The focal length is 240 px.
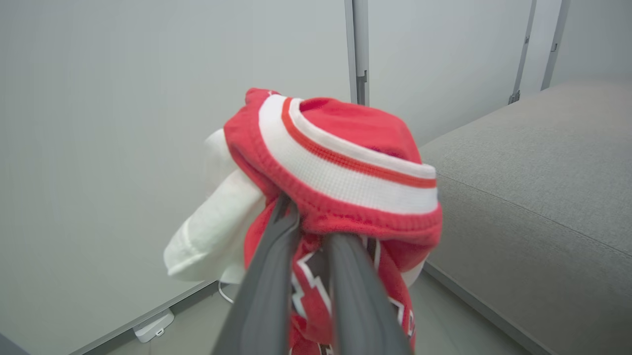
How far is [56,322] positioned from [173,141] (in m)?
0.487

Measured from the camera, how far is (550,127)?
51.6 cm

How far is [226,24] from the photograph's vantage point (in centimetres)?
48.4

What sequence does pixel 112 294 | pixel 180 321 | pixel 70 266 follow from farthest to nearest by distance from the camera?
pixel 180 321 > pixel 112 294 > pixel 70 266

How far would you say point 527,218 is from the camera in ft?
1.194

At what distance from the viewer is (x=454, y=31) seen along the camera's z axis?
0.873 meters

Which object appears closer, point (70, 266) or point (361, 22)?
point (70, 266)

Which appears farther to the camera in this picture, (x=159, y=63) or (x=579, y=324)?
(x=159, y=63)

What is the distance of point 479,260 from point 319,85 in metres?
0.536

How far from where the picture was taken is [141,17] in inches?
16.08

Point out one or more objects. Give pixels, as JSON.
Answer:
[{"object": "bunched jersey", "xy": [345, 172]}]

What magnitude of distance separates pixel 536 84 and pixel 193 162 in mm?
1642

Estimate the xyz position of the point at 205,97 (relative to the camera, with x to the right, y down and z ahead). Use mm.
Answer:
(-237, -154, 510)

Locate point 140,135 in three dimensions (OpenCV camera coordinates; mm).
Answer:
(-348, -68, 470)

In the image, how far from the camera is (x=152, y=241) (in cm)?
55.3

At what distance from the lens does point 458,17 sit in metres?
0.858

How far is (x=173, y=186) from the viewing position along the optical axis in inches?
21.15

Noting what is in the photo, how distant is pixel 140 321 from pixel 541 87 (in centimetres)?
191.1
